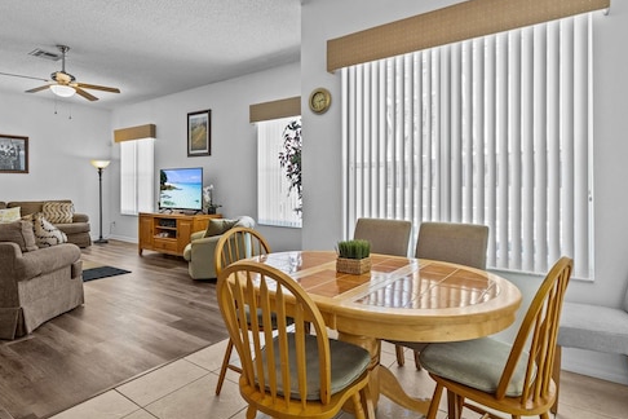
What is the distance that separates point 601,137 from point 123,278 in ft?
16.4

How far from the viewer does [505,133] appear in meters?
2.47

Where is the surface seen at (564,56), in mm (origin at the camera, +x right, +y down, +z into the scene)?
(1564, -958, 2266)

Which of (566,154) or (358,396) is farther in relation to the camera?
(566,154)

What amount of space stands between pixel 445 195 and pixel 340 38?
1615 millimetres

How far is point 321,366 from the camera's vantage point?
47.1 inches

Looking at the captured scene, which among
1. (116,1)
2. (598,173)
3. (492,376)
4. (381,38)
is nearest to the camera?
(492,376)

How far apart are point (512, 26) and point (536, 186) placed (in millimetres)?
1045

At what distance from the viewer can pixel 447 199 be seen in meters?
2.72

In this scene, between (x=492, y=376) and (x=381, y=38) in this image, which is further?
(x=381, y=38)

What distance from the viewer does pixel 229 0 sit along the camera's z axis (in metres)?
3.39

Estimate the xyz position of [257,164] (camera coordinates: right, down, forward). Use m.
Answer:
(-0.83, -0.67, 5.52)

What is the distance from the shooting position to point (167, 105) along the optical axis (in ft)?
22.6

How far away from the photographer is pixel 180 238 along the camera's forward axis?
5801 mm

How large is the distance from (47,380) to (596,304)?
10.9ft

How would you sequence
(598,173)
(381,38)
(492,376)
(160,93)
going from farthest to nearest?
(160,93) → (381,38) → (598,173) → (492,376)

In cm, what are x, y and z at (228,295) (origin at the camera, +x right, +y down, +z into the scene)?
(-30, 30, 131)

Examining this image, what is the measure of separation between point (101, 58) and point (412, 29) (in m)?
4.20

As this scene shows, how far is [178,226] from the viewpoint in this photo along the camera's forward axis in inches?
229

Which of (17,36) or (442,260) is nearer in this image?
(442,260)

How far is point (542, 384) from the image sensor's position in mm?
1277

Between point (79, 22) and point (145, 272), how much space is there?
3.06 metres

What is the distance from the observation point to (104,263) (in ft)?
18.5
